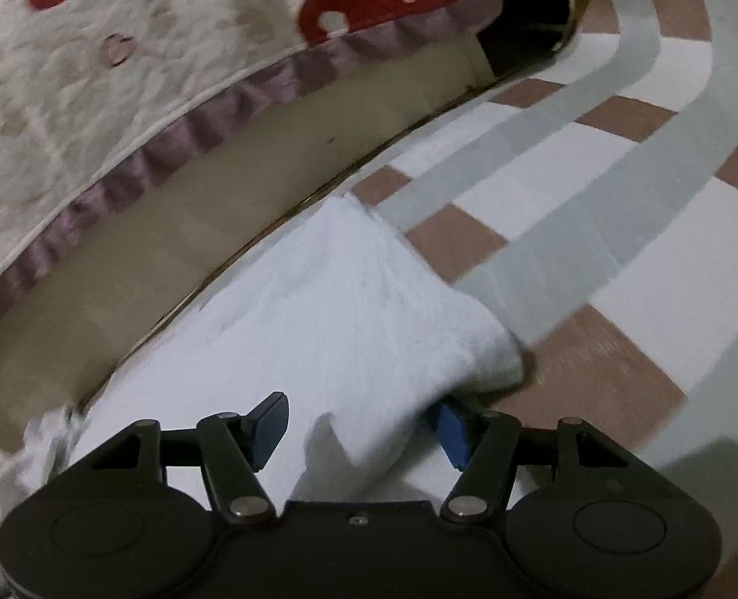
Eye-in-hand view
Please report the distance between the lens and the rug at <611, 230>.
0.168 metres.
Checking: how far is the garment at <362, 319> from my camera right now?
0.191 metres.
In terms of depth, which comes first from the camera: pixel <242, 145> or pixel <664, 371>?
Pixel <664, 371>.
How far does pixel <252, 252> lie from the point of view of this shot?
0.388 metres.
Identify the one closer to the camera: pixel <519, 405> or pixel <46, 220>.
Pixel <519, 405>.
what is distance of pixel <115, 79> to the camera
0.251 metres.
